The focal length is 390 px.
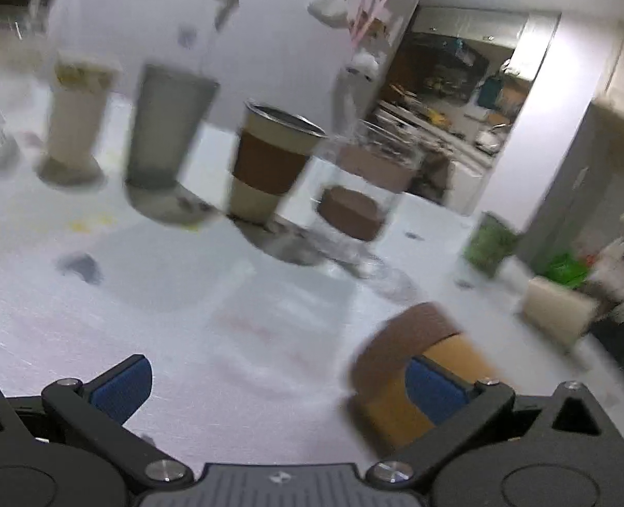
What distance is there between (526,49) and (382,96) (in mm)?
1625

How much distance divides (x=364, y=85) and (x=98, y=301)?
1.231 m

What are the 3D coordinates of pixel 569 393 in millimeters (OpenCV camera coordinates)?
(72, 37, 84)

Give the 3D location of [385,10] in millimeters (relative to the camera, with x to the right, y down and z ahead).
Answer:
(258, -807, 1087)

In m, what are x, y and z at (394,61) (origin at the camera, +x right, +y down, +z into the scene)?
(0.780, -1.742, 3.161)

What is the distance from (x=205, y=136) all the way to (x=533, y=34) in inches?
87.74

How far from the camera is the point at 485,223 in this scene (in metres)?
0.542

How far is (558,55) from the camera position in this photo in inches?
62.14

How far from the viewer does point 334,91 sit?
1214mm

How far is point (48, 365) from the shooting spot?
142mm

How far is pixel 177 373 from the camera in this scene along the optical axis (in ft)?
0.583

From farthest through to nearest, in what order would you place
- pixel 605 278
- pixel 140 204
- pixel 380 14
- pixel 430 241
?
pixel 605 278 > pixel 380 14 > pixel 430 241 > pixel 140 204

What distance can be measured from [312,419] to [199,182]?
0.285 meters

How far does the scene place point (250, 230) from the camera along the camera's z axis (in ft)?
1.134

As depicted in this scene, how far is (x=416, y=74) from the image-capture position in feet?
10.707

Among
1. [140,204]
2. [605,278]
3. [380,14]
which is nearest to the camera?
[140,204]

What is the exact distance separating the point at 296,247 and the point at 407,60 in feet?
11.314

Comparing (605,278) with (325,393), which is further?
(605,278)

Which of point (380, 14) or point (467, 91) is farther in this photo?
point (467, 91)

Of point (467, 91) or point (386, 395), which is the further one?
point (467, 91)

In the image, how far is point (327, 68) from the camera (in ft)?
3.825

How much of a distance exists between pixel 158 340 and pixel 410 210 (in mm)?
563

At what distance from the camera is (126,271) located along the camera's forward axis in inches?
8.82
